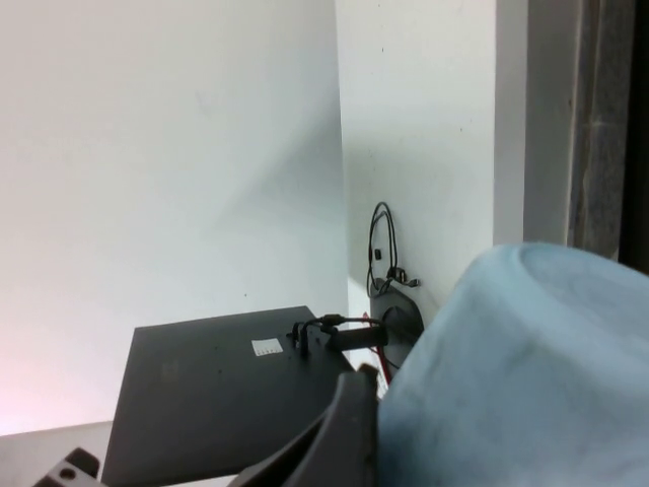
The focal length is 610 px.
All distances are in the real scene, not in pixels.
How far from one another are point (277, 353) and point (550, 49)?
0.559 meters

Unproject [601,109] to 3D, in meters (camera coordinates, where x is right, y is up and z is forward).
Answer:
(0.270, 0.134, 0.585)

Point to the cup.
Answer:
[507, 375]

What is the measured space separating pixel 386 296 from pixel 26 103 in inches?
31.09

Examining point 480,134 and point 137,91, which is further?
point 137,91

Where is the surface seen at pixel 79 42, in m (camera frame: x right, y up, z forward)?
(-0.453, 0.399, 1.181)

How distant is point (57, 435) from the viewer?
1.491 m

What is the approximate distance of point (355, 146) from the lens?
3.535 feet

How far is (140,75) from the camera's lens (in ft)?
4.013

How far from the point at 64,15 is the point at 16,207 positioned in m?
0.388

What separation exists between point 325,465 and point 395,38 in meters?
0.819

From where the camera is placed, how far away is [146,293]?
136.4 cm

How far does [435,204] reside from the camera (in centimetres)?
75.4

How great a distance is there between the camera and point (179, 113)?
126.2 centimetres

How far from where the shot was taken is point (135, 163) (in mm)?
1273

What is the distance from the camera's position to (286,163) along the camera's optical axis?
1.345 m

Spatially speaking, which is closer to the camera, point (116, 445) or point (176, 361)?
point (116, 445)

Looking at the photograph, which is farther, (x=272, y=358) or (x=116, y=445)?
(x=272, y=358)
